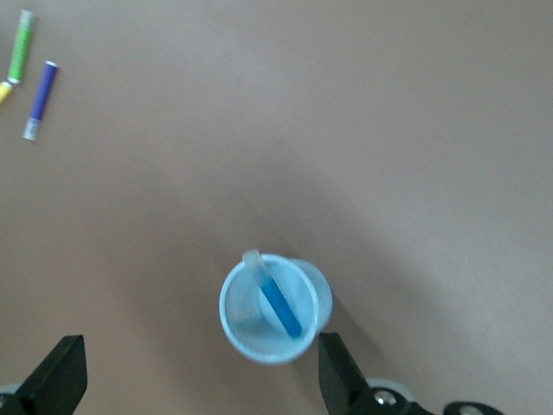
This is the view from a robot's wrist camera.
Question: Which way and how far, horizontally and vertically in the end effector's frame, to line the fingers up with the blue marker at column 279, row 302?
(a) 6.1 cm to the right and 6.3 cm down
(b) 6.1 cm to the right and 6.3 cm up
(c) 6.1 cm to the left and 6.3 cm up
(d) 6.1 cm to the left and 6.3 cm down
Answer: (a) 6.1 cm to the right and 6.3 cm down

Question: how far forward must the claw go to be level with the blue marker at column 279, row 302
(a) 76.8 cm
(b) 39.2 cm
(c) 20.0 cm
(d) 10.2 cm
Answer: (c) 20.0 cm

